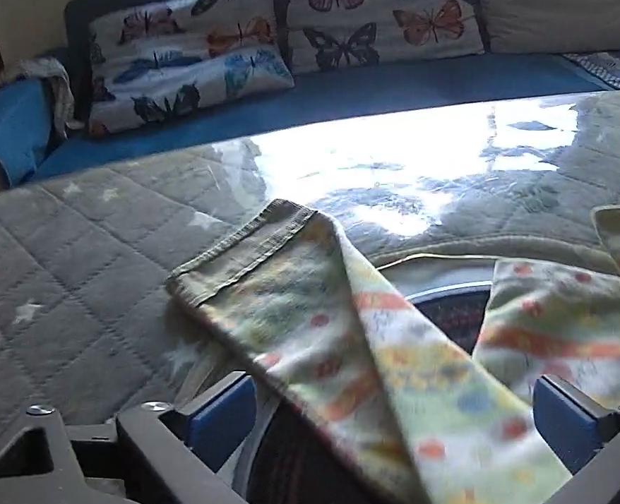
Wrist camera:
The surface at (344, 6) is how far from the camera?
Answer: 145 cm.
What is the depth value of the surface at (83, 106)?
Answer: 148 cm.
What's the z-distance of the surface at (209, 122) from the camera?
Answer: 132 cm.
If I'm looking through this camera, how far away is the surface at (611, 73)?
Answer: 128 cm.
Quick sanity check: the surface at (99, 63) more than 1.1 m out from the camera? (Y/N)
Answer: Y.
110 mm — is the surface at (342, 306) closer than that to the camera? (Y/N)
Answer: N.
